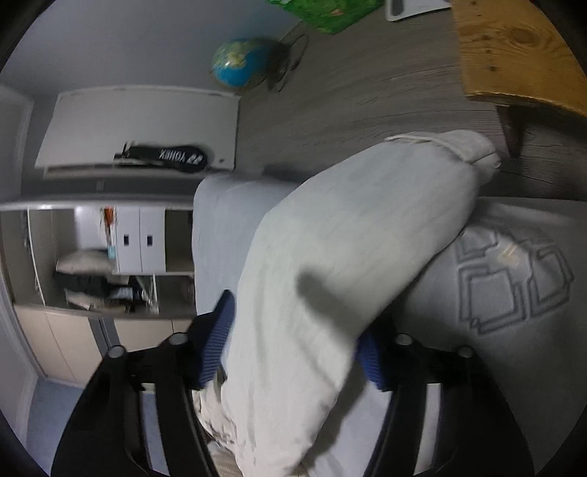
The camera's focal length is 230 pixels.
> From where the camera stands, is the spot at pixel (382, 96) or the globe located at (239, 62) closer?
The spot at pixel (382, 96).
